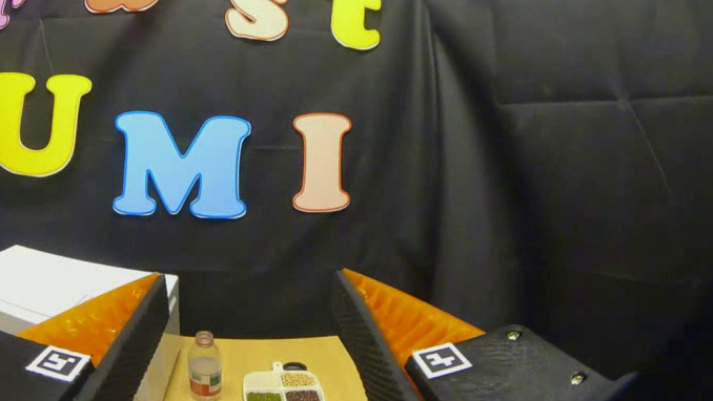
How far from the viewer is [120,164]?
658 millimetres

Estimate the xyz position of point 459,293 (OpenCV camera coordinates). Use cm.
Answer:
(27.5, 27.3, 81.3)

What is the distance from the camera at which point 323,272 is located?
931mm

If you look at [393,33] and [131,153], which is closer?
[131,153]

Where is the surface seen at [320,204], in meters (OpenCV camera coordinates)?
(-0.096, 0.011, 0.902)

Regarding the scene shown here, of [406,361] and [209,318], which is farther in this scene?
[209,318]

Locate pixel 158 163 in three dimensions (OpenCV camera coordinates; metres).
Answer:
(-0.473, -0.090, 0.703)

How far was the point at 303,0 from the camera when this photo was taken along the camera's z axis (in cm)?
81.0

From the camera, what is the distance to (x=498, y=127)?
758mm

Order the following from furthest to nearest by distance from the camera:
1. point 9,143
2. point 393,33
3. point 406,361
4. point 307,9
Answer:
point 393,33, point 307,9, point 9,143, point 406,361

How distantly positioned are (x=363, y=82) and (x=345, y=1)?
30.4 cm

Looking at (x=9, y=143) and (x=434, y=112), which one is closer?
(x=9, y=143)

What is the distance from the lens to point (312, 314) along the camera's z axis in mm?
939

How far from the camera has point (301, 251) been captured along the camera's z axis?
2.943ft

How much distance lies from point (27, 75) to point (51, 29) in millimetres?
159

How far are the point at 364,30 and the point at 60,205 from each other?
103.5 centimetres

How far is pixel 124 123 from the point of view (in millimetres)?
644

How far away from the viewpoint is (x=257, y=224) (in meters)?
0.84

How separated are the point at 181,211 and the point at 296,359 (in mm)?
505

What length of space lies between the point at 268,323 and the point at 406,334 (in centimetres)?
89.1

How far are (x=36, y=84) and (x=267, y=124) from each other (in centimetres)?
64.3

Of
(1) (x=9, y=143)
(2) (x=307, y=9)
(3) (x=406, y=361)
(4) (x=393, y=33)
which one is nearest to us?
(3) (x=406, y=361)

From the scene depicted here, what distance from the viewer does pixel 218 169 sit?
2.537 feet
